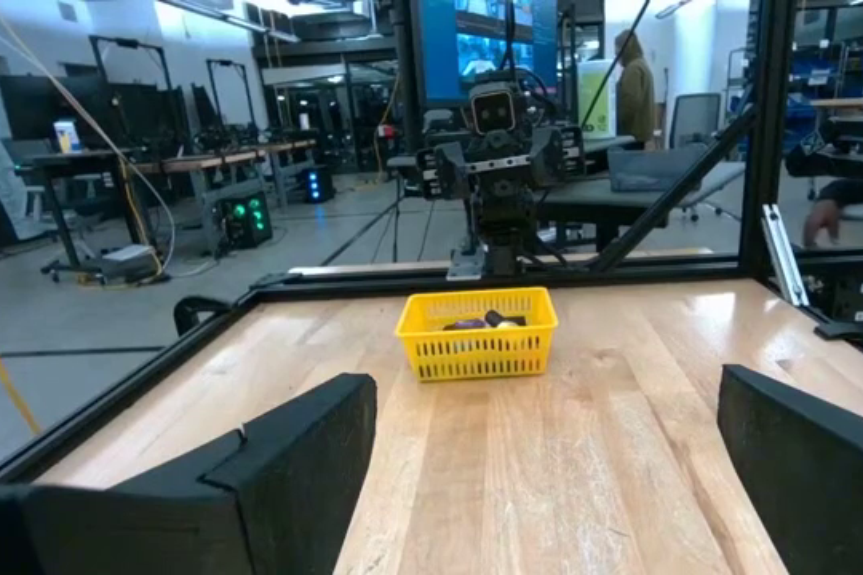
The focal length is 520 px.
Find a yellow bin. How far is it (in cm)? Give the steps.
Location: (467, 353)
Edge pixels: (402, 339), (553, 329)
Size in the image = √((553 - 402)² + (339 - 329)²) = 151 px
True size ≈ 14.0 cm
Depth = focal length × true size / size in the image = 520 × 14.0 / 151 = 48.2 cm
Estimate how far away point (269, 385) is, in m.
0.515
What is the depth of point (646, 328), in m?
0.593
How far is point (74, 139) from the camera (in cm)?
359.8
